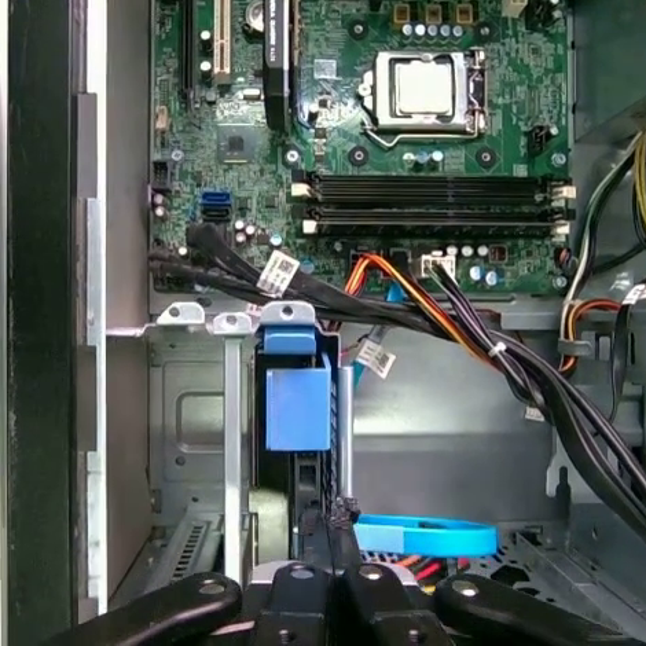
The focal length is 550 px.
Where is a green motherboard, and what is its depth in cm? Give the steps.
Position in the image: (215, 143)
Edge pixels: (153, 140), (568, 140)
Apparent size = 568 − 153 = 415 px
True size ≈ 24.4 cm
Depth = focal length × true size / apparent size = 550 × 24.4 / 415 = 32.3 cm
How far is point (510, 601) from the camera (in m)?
0.104
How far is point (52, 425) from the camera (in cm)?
15.6
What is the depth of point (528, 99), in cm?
31.9
